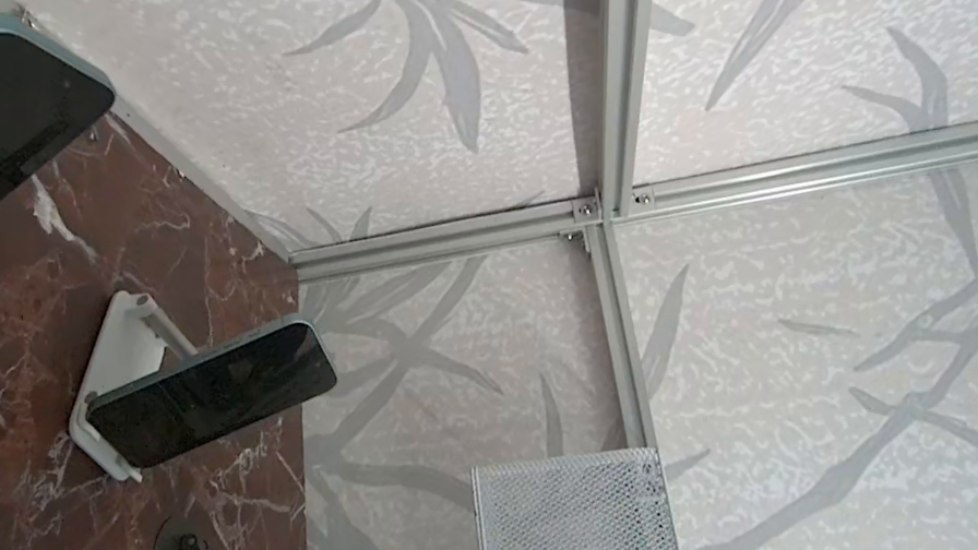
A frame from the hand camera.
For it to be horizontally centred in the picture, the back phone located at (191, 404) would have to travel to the right.
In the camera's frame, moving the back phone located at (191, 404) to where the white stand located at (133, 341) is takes 5.7 cm to the left, 3.0 cm up and 6.2 cm forward.
